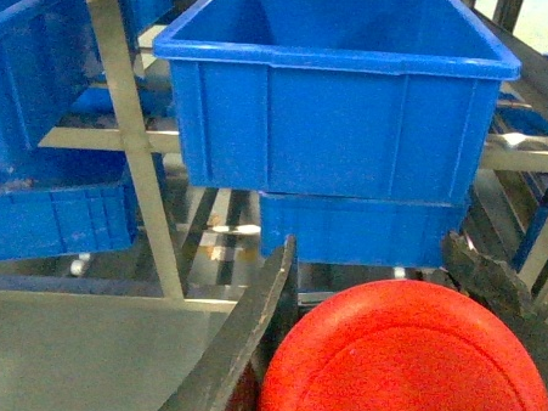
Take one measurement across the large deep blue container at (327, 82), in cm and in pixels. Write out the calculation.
Real size ≈ 32.0 cm
Edges: (171, 72), (497, 94)
Size in pixels = √((497 - 171)² + (94 - 72)²) = 327 px
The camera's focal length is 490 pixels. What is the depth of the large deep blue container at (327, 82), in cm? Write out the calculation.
Depth = focal length × real size / size in pixels = 490 × 32.0 / 327 = 48.0 cm
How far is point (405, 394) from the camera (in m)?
0.062
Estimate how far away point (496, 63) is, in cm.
45.8
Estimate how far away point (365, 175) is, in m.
0.530
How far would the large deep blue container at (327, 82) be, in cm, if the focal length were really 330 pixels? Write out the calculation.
Depth = focal length × real size / size in pixels = 330 × 32.0 / 327 = 32.3 cm
